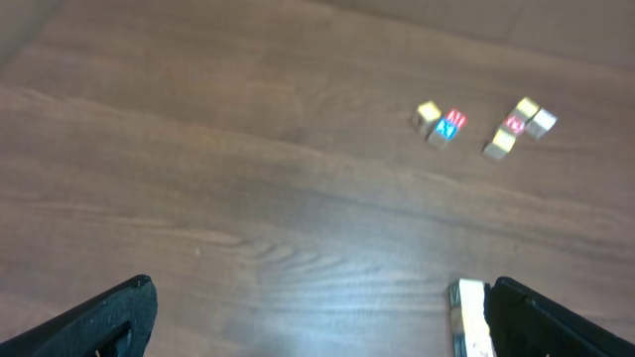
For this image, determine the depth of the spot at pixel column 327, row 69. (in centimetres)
59 centimetres or so.
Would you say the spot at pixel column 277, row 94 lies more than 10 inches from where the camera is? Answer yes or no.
Yes.
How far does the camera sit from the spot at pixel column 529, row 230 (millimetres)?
Approximately 476 millimetres.
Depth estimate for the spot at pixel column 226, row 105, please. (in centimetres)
The spot at pixel column 226, row 105 sits about 53 centimetres away.
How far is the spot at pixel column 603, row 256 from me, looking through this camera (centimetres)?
It's 47 centimetres away.
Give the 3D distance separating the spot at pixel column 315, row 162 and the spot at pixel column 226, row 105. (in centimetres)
It comes to 18 centimetres.
